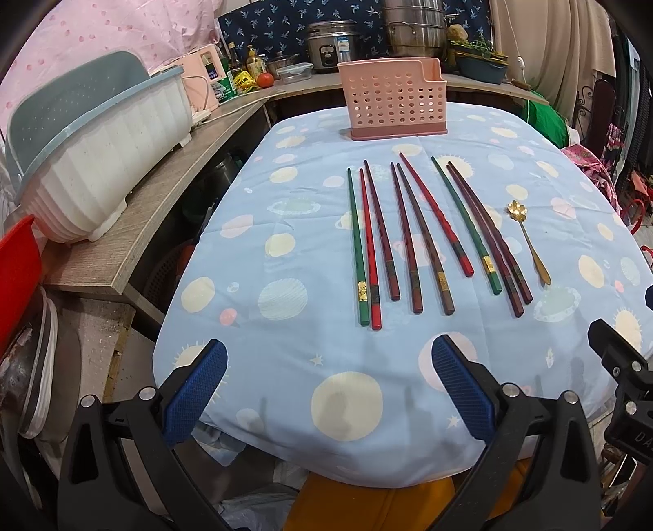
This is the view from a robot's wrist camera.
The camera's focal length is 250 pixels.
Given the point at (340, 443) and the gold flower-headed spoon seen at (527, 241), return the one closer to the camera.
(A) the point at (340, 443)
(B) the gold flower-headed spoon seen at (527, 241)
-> (A)
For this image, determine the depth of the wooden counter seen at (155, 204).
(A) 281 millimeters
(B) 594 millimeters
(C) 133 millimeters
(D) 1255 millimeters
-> (A)
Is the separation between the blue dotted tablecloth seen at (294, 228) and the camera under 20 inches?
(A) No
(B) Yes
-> (B)
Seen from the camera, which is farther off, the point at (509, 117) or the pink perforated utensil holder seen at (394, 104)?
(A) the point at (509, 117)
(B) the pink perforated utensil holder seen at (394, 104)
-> (A)
